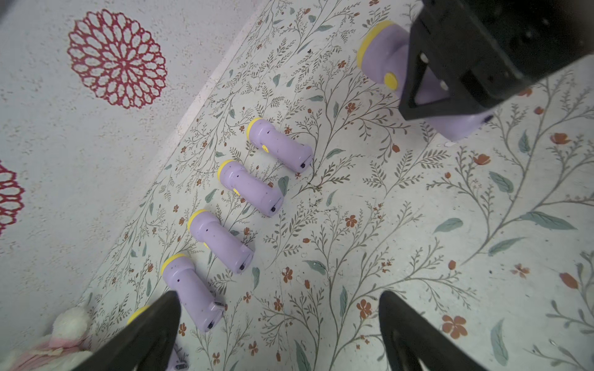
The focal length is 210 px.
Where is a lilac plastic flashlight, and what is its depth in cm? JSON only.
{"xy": [205, 311], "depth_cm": 28.2}
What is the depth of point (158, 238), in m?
0.45
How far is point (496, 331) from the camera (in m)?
0.17
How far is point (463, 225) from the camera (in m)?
0.20
